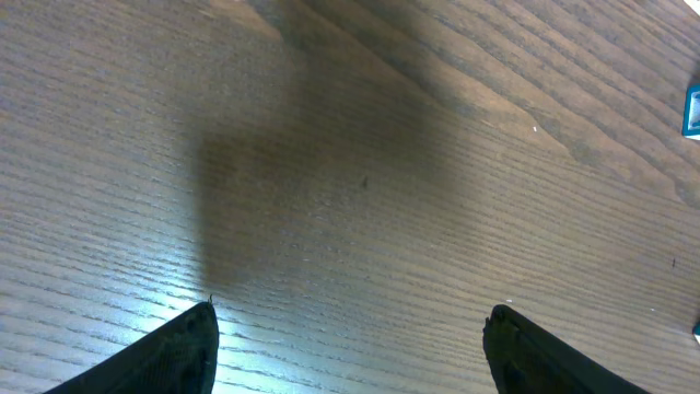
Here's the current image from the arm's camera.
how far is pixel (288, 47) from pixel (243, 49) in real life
1.9 cm
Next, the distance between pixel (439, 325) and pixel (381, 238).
5.4 cm
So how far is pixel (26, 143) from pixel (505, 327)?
17.0 cm
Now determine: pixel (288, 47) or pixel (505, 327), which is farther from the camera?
Pixel (288, 47)
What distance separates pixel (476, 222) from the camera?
17.8 cm
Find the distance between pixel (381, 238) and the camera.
16.5 cm
